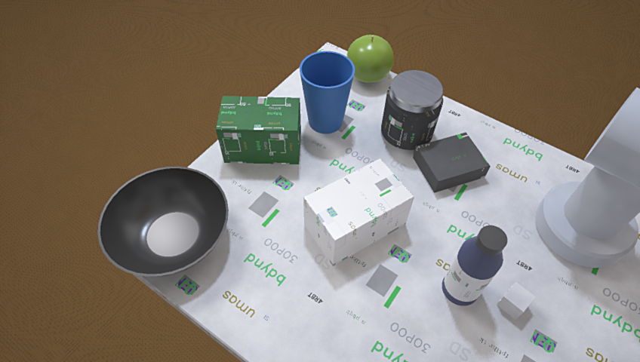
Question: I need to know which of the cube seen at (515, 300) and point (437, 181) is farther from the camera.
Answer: point (437, 181)

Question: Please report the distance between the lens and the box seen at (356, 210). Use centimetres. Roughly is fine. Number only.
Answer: 59

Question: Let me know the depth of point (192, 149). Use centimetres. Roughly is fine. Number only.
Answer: 178

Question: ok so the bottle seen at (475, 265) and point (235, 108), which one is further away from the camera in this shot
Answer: point (235, 108)

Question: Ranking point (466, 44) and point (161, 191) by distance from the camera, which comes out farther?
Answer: point (466, 44)

